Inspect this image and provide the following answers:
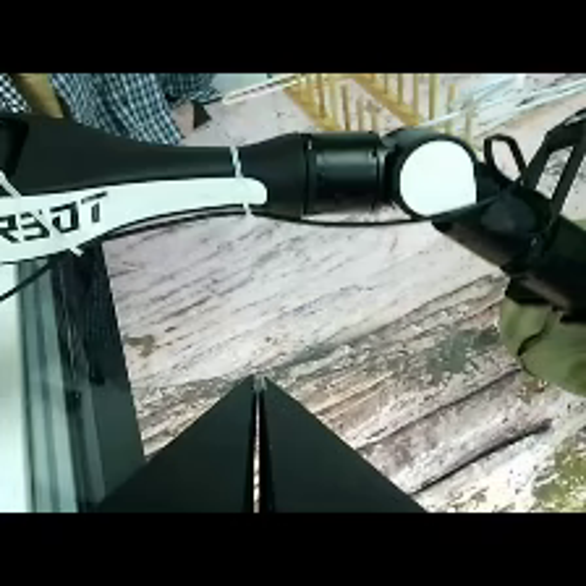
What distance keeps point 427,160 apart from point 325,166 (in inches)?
2.66

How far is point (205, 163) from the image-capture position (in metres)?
0.385

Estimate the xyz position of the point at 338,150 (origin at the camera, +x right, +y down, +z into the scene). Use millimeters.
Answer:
(58, -119, 409)

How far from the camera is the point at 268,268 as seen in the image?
0.710 meters

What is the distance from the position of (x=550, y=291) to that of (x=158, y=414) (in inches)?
14.48

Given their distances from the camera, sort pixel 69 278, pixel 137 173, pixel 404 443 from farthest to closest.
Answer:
pixel 69 278 > pixel 404 443 > pixel 137 173

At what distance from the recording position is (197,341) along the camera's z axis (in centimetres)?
65.3

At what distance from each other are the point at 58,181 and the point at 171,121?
537 mm

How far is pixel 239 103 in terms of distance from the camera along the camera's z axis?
97.0 cm

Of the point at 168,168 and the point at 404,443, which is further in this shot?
the point at 404,443

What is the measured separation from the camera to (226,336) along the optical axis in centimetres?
65.1

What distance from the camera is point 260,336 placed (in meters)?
0.644

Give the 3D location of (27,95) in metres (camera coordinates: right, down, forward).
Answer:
(-0.274, -0.279, 0.729)

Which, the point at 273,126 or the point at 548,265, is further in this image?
the point at 273,126

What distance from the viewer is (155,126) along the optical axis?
2.794ft

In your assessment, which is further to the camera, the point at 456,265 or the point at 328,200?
the point at 456,265

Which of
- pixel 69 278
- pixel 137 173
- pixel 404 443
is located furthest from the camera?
pixel 69 278

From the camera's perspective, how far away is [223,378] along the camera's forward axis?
0.614 m

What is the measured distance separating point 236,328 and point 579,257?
343 millimetres

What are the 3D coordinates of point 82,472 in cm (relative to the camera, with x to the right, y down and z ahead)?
(-16.3, 14.0, 56.9)

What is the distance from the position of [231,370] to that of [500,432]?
0.859 ft

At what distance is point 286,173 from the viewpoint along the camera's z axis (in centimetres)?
40.3

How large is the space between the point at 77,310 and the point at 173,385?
7.17 inches
